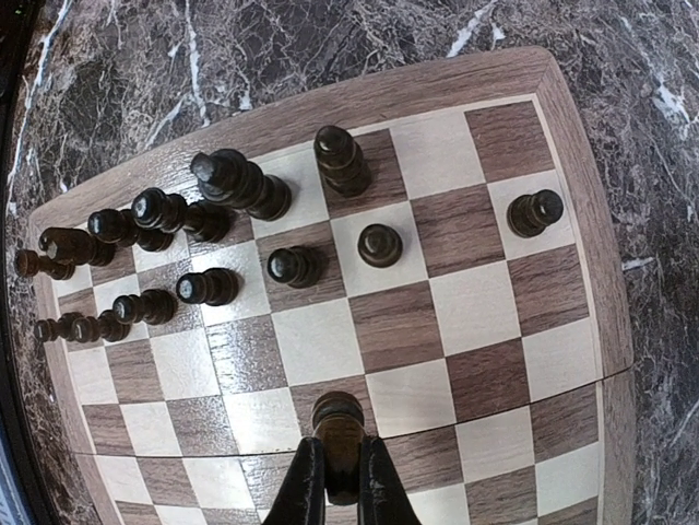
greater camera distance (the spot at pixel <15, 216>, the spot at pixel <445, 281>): the spot at pixel <15, 216>
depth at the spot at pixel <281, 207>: 13.7 centimetres
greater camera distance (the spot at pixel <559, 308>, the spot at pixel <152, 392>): the spot at pixel <152, 392>
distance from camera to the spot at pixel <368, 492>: 6.6 centimetres
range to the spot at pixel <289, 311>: 14.2 centimetres
